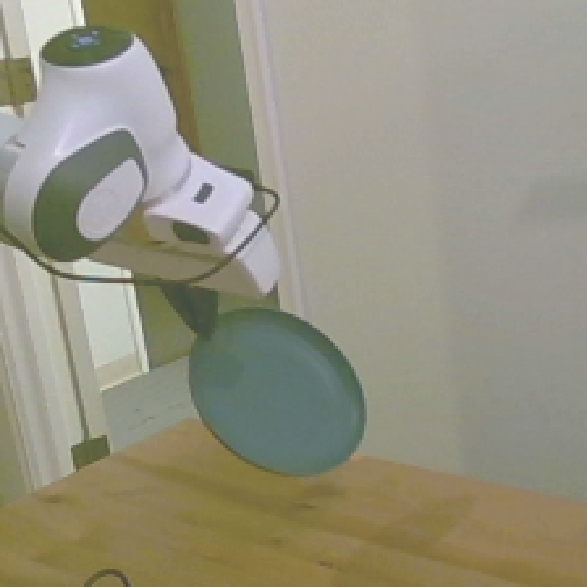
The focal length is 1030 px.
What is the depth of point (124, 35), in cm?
76.0
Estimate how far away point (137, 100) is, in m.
0.765
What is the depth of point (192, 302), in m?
0.967
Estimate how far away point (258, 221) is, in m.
0.872
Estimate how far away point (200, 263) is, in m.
0.896
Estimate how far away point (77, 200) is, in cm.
72.4
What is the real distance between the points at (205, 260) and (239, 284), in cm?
3.6
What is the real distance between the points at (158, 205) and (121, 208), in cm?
7.0
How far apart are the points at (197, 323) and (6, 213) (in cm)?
29.3
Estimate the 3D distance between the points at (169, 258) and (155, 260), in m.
0.018
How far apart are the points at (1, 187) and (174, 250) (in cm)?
20.0
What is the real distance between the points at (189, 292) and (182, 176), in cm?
14.9
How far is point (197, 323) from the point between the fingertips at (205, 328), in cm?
2.6
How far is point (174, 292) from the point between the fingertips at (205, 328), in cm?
6.8
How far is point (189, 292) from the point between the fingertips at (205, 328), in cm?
7.4
